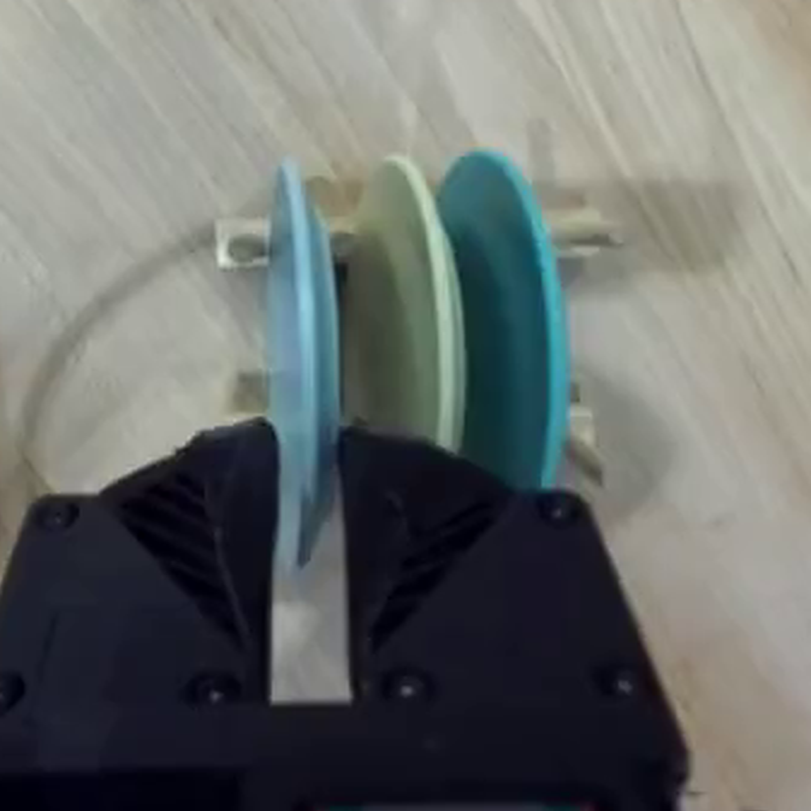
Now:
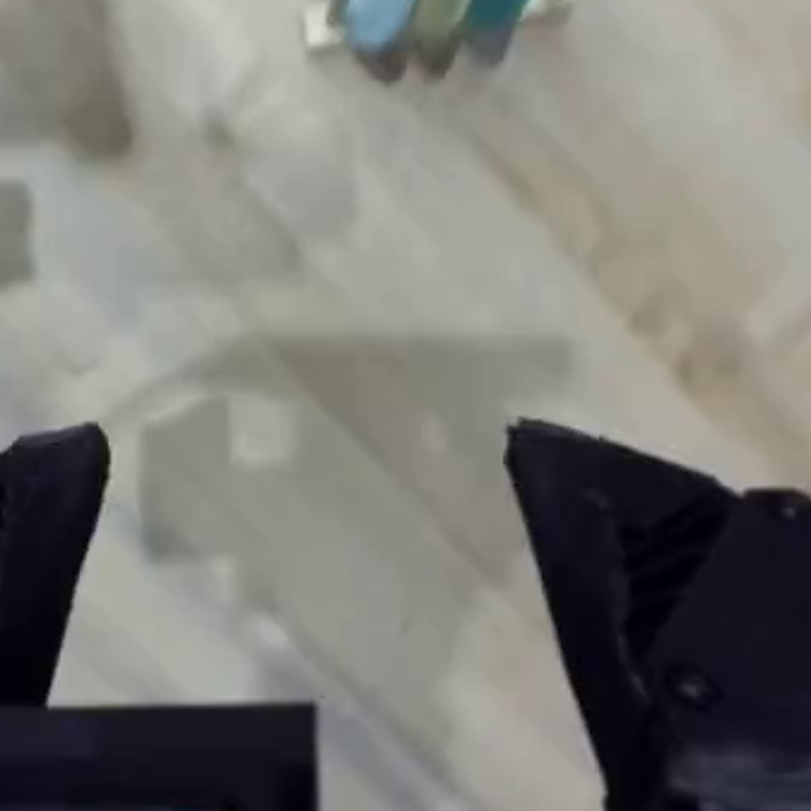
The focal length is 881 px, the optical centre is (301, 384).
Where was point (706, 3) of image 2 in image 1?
[763, 458]
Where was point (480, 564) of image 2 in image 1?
out of view
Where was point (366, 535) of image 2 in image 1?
out of view
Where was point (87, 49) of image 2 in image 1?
out of view
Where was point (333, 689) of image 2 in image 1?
out of view
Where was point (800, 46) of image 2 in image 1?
out of view
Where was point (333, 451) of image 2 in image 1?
out of view
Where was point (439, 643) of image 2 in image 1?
out of view
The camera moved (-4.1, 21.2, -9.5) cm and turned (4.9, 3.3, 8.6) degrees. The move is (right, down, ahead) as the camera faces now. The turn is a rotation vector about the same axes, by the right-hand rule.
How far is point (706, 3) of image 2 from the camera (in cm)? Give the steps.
Match in image 1: (763, 458)
Lens distortion: small
Without the rotation = (763, 458) rotated by (-4.9, -3.3, -8.6) degrees = (715, 466)
Shift in y = 466 − 3 = 463 px
Pixels from centre = 466 − 384 = 82 px
Depth = (focal length × move down − pixels from centre × move ahead) / shift = (881 × 21.2 − 82 × (-9.5)) / 463 = (18677.2 − (-779)) / 463 = 19456.2 / 463 = 42.0 cm
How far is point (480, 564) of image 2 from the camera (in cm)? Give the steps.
Match in image 1: out of view, so can't triangulate
Depth ≈ 43.2 cm
